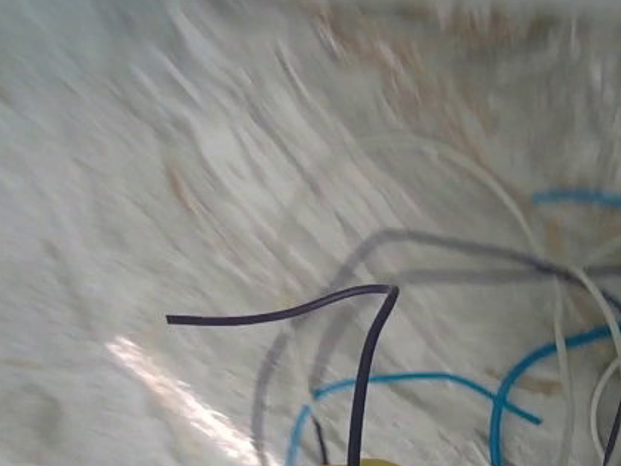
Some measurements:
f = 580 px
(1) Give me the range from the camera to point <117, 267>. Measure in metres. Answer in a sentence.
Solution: The estimated depth of point <117, 267> from the camera is 0.215 metres.
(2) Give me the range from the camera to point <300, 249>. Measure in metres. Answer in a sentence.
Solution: The estimated depth of point <300, 249> from the camera is 0.196 metres.
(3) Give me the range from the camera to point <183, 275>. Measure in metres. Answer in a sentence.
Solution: The estimated depth of point <183, 275> from the camera is 0.207 metres.
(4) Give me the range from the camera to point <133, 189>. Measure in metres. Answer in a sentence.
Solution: The estimated depth of point <133, 189> from the camera is 0.217 metres.
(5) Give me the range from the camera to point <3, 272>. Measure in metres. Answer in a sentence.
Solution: The estimated depth of point <3, 272> from the camera is 0.229 metres.
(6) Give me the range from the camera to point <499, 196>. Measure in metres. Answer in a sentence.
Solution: The estimated depth of point <499, 196> from the camera is 0.179 metres.
